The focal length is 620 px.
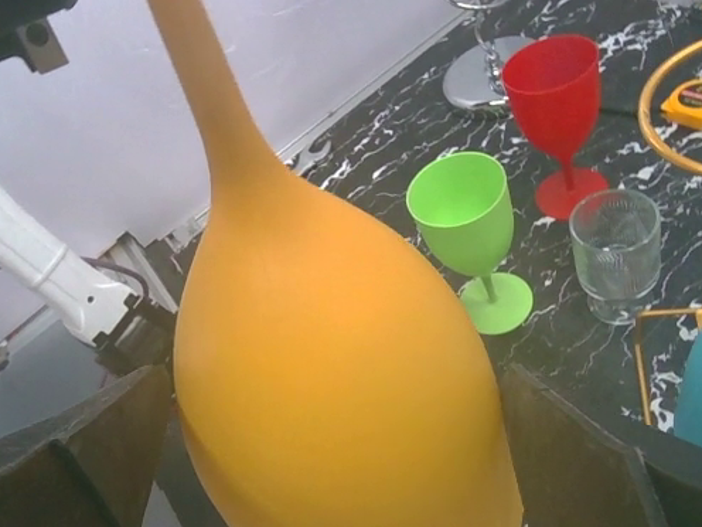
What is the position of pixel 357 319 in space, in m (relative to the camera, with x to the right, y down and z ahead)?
(0.001, 0.010, 0.113)

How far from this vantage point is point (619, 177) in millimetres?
663

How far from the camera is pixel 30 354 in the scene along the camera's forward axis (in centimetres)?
85.6

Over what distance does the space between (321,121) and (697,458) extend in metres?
0.950

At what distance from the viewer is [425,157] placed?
0.800m

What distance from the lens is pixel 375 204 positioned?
779 millimetres

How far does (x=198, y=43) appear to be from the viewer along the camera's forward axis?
91mm

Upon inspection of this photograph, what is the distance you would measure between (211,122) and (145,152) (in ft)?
2.789

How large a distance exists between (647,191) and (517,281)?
0.165 meters

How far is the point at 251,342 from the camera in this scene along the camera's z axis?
0.371 ft

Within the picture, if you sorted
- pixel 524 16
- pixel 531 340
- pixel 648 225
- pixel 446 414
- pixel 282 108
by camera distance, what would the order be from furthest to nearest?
pixel 282 108 → pixel 524 16 → pixel 531 340 → pixel 648 225 → pixel 446 414

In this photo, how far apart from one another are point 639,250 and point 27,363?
0.786 meters

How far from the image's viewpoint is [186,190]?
3.148 ft

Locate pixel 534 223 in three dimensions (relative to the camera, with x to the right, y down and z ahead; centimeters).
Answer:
(19.7, -4.3, 66.8)

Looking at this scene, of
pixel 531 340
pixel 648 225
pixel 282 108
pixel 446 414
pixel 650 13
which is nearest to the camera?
pixel 446 414

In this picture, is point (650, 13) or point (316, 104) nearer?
point (650, 13)

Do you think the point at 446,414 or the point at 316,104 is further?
the point at 316,104

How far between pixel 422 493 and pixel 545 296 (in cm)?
51.7

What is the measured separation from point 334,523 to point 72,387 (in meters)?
0.760

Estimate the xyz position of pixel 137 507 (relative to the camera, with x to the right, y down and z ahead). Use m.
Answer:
(-0.043, 0.050, 0.121)

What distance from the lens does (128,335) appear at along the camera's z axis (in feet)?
1.959

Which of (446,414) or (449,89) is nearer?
(446,414)

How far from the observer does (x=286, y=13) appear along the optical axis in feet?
2.982
